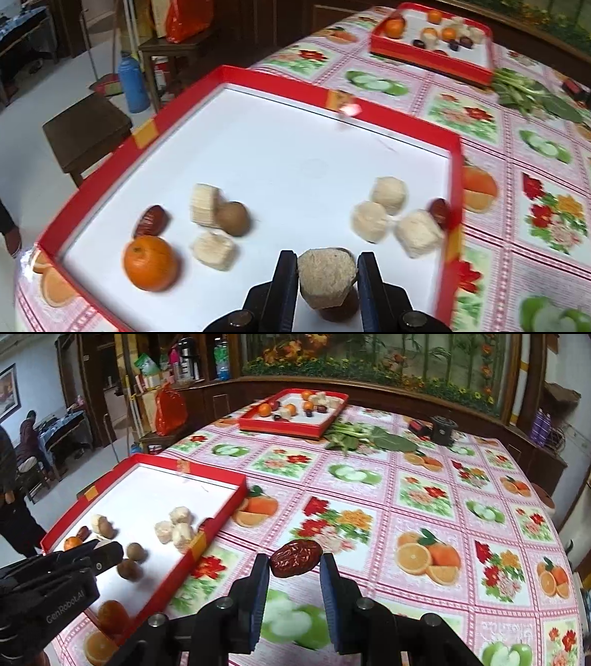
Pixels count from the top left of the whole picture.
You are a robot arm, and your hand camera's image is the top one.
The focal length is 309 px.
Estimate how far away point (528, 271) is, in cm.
18.8
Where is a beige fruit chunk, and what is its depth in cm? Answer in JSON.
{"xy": [326, 276], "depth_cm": 11.9}
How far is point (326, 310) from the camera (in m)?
0.16
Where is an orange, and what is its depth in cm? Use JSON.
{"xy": [151, 262], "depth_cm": 13.8}
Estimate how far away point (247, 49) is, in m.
1.15
